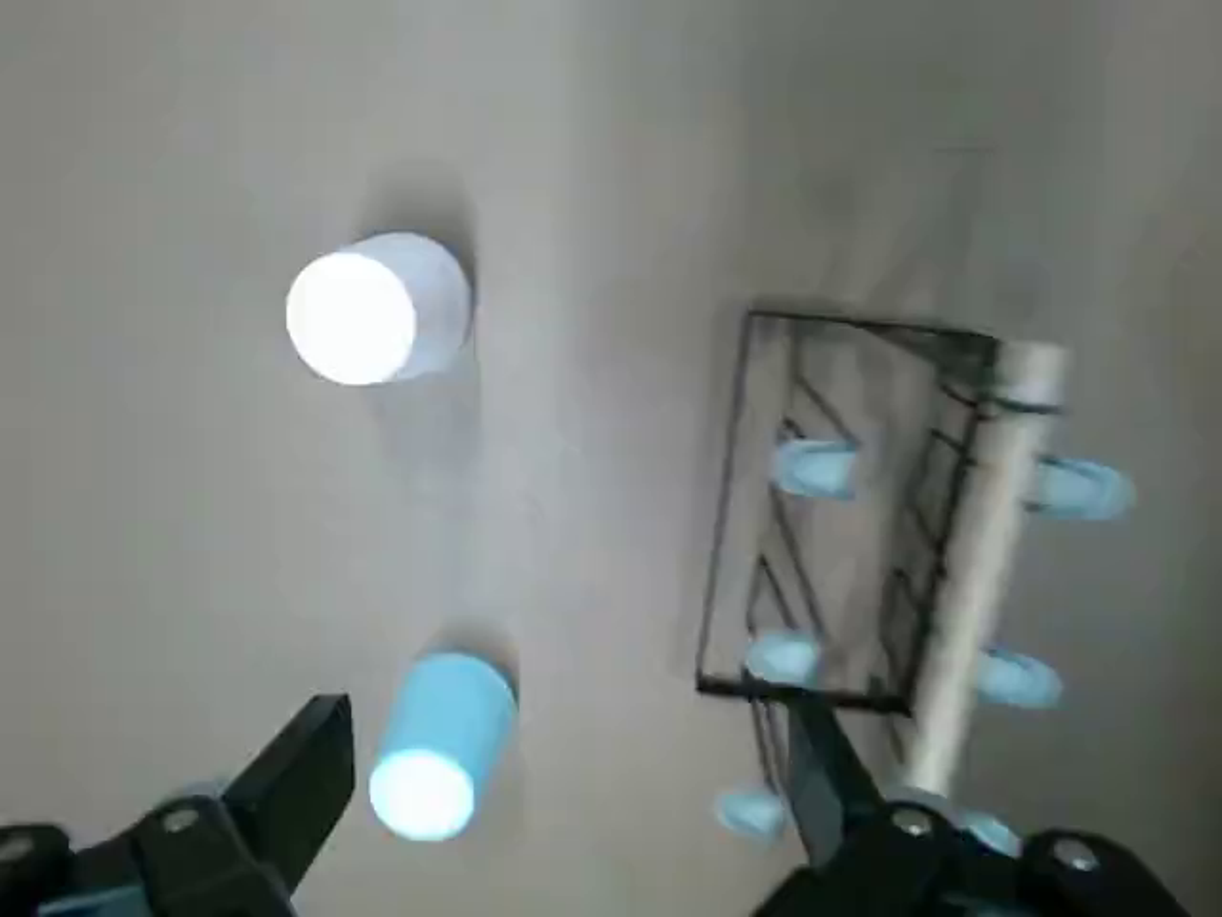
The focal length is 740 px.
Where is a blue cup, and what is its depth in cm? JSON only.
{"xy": [445, 746], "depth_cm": 38.7}
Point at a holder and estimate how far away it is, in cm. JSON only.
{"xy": [900, 518], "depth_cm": 42.9}
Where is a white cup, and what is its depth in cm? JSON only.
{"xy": [375, 310], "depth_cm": 32.4}
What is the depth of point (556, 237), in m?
0.395
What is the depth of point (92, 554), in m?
0.451
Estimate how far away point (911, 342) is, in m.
0.403
